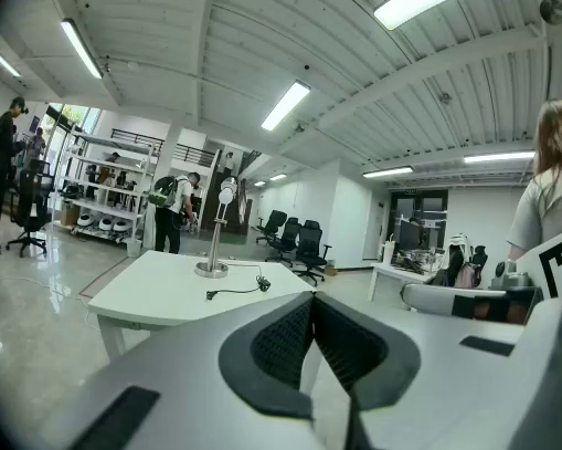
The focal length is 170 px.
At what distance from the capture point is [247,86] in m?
2.02

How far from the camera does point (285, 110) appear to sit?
1.87 metres

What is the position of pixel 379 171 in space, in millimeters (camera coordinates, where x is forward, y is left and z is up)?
(2984, -2044, 1117)

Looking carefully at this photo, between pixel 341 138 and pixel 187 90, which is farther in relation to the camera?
pixel 341 138

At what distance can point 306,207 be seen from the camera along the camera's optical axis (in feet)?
15.12

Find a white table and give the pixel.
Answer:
(159, 290)

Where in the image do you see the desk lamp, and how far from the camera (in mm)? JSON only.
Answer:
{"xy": [218, 227], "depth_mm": 740}

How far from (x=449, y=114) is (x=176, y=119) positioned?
4893 mm

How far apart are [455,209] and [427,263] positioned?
285.5 cm

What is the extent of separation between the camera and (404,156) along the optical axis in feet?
9.07

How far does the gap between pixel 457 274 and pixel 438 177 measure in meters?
3.58

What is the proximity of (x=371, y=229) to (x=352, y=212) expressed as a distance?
969 millimetres

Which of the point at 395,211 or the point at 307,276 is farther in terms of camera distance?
the point at 395,211

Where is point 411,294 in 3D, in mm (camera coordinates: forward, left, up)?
(134, -132, -76)

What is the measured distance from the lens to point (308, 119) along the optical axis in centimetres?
254.8

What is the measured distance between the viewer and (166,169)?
3.02 meters

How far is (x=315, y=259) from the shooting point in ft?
9.87

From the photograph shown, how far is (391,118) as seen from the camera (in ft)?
5.98

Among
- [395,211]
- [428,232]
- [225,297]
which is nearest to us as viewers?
[225,297]
